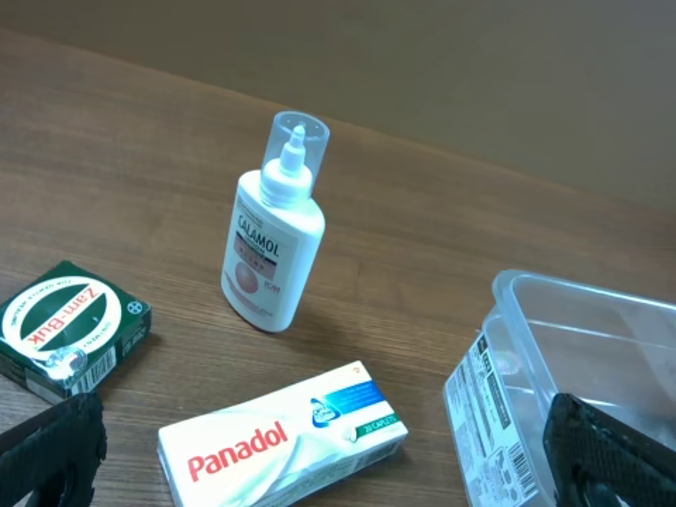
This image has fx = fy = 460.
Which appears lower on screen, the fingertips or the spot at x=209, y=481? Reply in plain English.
The spot at x=209, y=481 is lower in the frame.
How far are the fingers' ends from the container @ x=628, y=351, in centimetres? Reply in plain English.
I estimate 26.6cm.
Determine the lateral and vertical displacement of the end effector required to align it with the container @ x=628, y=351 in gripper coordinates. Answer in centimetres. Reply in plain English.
Move 18.6cm right and 10.6cm down.
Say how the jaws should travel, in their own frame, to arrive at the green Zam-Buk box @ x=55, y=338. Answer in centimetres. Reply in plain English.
Shift 13.9cm left, 6.8cm down and 11.7cm forward.
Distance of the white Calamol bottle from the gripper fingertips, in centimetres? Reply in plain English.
About 16.4cm.
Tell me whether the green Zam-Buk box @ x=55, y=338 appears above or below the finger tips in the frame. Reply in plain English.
The green Zam-Buk box @ x=55, y=338 appears above the finger tips in the frame.
